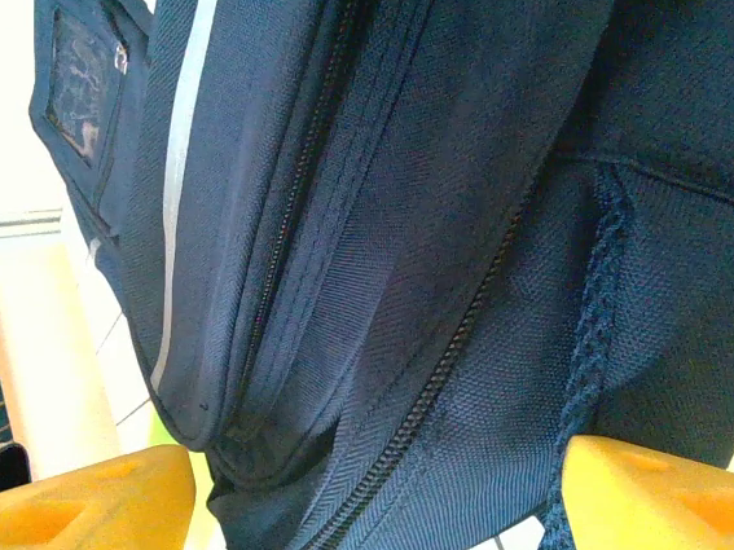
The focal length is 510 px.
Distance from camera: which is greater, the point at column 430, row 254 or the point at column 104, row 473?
Ranking the point at column 430, row 254 and the point at column 104, row 473 by depth, the farther comes out as the point at column 430, row 254.

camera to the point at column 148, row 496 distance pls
Along the camera's viewing axis, the point at column 148, row 496 is 0.08 m out.

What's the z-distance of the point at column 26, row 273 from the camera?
The depth of the point at column 26, row 273 is 0.73 m.

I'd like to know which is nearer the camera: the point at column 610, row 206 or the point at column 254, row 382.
For the point at column 610, row 206 versus the point at column 254, row 382, closer to the camera is the point at column 610, row 206.

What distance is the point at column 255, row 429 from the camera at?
Relative to the camera, the point at column 255, row 429 sits at a depth of 0.16 m.

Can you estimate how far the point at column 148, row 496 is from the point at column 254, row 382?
In the real scene, the point at column 254, row 382 and the point at column 148, row 496 are separated by 0.07 m, point to point.

